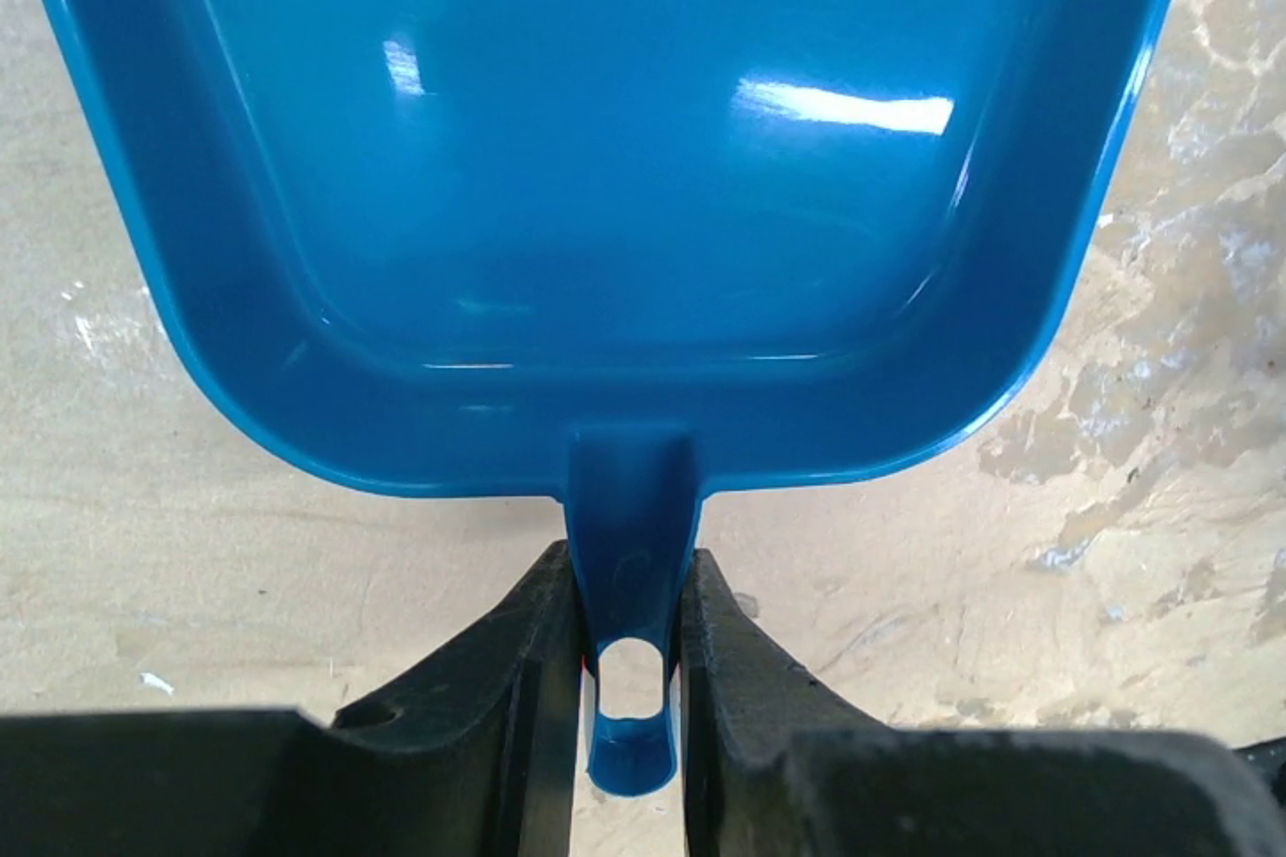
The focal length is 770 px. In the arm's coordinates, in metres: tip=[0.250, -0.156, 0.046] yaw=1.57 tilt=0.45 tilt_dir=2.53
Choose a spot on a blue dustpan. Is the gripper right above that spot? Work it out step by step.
Blue dustpan: pixel (618, 215)
Going straight down, the gripper lands at: (631, 561)
Offset right in the picture ≈ 0.000 m
Offset up in the picture ≈ 0.065 m
Picture right, in the arm's axes = (cos(yaw), sin(yaw)) = (cos(1.57), sin(1.57)) = (0.001, 1.000)
Picture up, in the arm's axes = (-sin(yaw), cos(yaw)) = (-1.000, 0.001)
Move = offset right × picture right + offset up × picture up = 0.000 × (0.001, 1.000) + 0.065 × (-1.000, 0.001) = (-0.065, 0.000) m
New position = tip + move = (0.250, -0.156) + (-0.065, 0.000) = (0.185, -0.156) m
Distance to move = √((-0.065)² + 0.000²) = 0.065 m
Lined up (within 0.02 m)? 0.065 ≥ 0.02, so no
